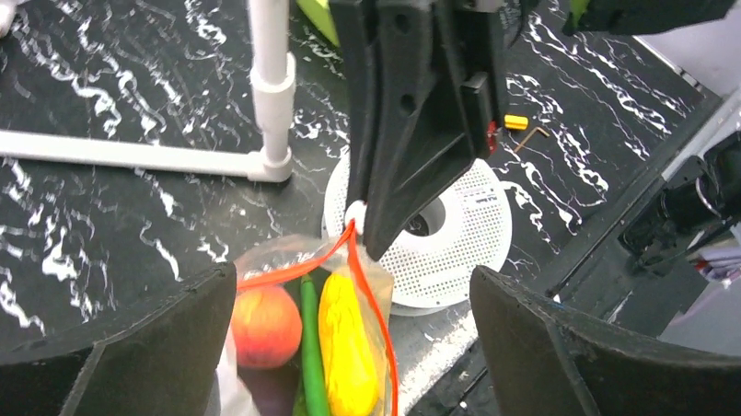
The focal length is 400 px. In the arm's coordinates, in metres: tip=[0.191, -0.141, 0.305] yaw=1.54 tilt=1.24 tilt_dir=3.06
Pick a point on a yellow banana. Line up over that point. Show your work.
Yellow banana: at (347, 350)
Where the gripper would land: (319, 325)
Gap right in the picture ≈ 0.022 m
Gap up in the picture ≈ -0.019 m
Picture right, in the arm's axes = (cos(yaw), sin(yaw)) = (cos(1.54), sin(1.54)) = (0.031, 1.000)
Picture up, in the arm's axes = (-sin(yaw), cos(yaw)) = (-1.000, 0.031)
Move = gap right × picture right + gap up × picture up = 0.022 × (0.031, 1.000) + (-0.019) × (-1.000, 0.031) = (0.020, 0.021) m
New position = tip + move = (0.191, -0.141) + (0.020, 0.021) = (0.211, -0.120) m
Length of the move = √(0.020² + 0.021²) = 0.029 m
Lined up to begin with (within 0.02 m)? 0.029 ≥ 0.02, so no
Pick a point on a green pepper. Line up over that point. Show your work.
Green pepper: at (311, 369)
Where the gripper would land: (319, 325)
Gap right in the picture ≈ -0.005 m
Gap up in the picture ≈ -0.033 m
Picture right, in the arm's axes = (cos(yaw), sin(yaw)) = (cos(1.54), sin(1.54)) = (0.031, 1.000)
Picture up, in the arm's axes = (-sin(yaw), cos(yaw)) = (-1.000, 0.031)
Move = gap right × picture right + gap up × picture up = -0.005 × (0.031, 1.000) + (-0.033) × (-1.000, 0.031) = (0.033, -0.006) m
New position = tip + move = (0.191, -0.141) + (0.033, -0.006) = (0.224, -0.147) m
Length of the move = √(0.033² + (-0.006)²) = 0.034 m
Lined up to begin with (within 0.02 m)? 0.034 ≥ 0.02, so no
